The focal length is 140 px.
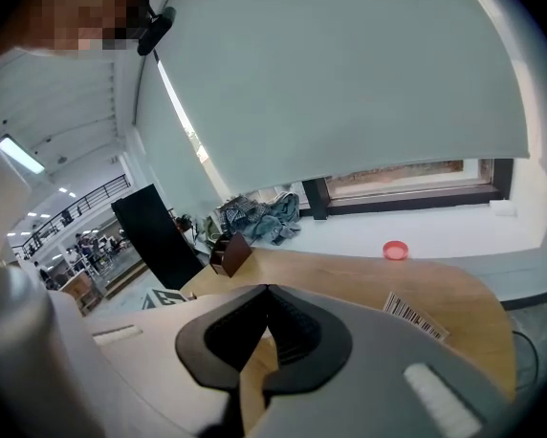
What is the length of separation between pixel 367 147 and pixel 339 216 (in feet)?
1.230

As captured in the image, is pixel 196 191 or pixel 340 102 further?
pixel 196 191

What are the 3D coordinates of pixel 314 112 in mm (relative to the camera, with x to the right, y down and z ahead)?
(162, -415, 476)

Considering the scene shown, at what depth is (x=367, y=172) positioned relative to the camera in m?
0.665

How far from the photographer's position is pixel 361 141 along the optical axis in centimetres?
43.2

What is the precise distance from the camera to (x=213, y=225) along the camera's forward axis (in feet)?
3.539

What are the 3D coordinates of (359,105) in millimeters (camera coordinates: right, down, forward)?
(292, -378, 369)

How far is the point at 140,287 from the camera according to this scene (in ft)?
5.894

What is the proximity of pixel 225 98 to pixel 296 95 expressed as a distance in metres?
0.442

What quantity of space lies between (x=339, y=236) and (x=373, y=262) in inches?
9.48

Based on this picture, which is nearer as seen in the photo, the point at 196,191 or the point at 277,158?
the point at 277,158

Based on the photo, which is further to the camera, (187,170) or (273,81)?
(187,170)

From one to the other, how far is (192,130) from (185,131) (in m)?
0.102

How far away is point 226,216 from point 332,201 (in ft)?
1.943

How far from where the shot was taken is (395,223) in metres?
0.510

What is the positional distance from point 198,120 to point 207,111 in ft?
0.486

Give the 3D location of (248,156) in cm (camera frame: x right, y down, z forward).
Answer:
(-14.8, -37.2, 80.4)

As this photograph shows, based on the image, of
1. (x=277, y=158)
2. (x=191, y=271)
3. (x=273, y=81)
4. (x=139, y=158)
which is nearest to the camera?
(x=273, y=81)

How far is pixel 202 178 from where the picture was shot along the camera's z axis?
120.4 cm

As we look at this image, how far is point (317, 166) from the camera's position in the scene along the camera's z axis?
1.968 feet

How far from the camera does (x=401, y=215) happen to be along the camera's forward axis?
1.723 ft

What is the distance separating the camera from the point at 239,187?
3.323ft

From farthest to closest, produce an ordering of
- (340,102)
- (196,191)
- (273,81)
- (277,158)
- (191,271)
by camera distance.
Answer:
(196,191), (191,271), (277,158), (273,81), (340,102)
